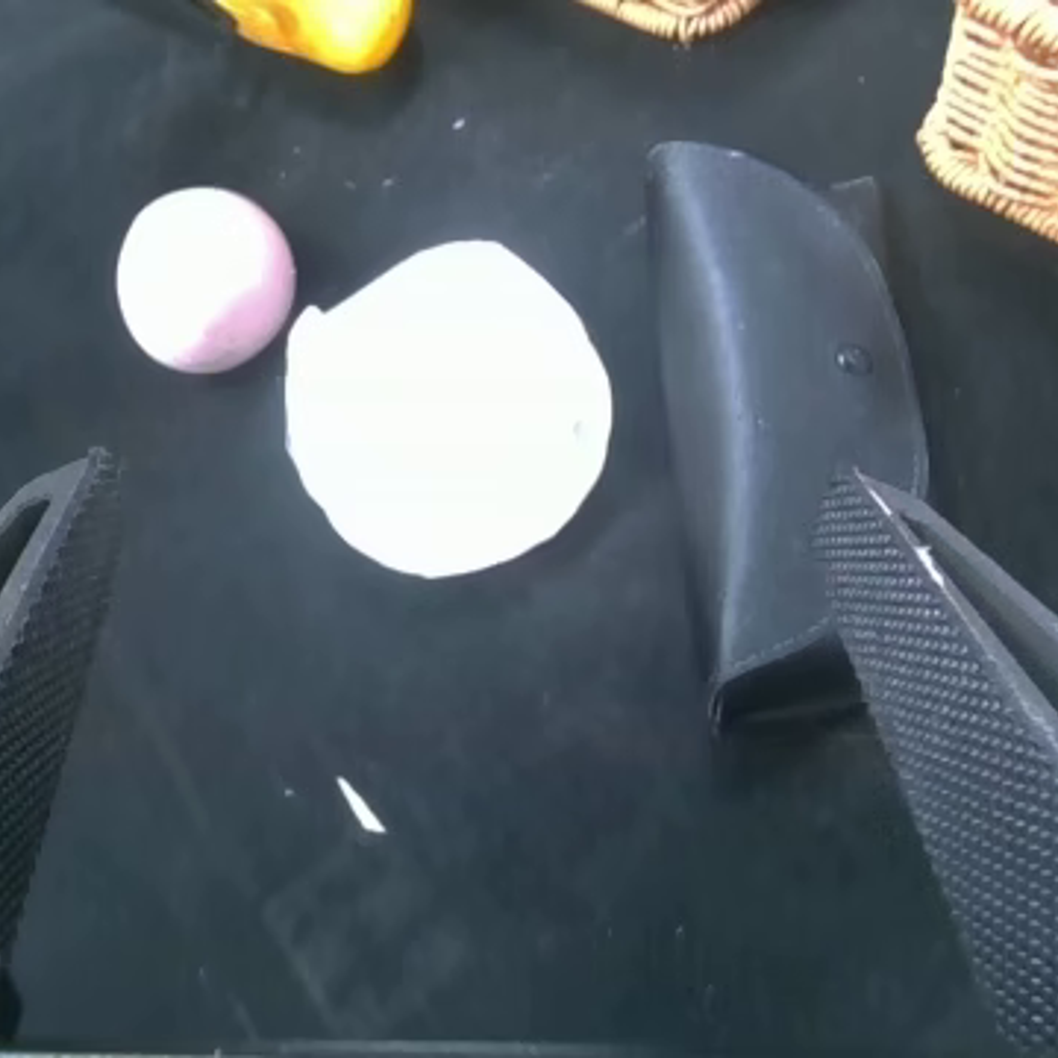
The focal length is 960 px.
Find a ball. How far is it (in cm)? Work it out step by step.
Position in the image: (204, 265)
Edge pixels: (205, 189), (205, 371)
Size in the image = 371 − 189 = 182 px
Real size ≈ 6.7 cm
Depth = focal length × real size ÷ size in the image = 960 × 6.7 ÷ 182 = 35.3 cm
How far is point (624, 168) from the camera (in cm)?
34.5
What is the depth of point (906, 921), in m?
0.230
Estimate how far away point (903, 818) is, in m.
0.239
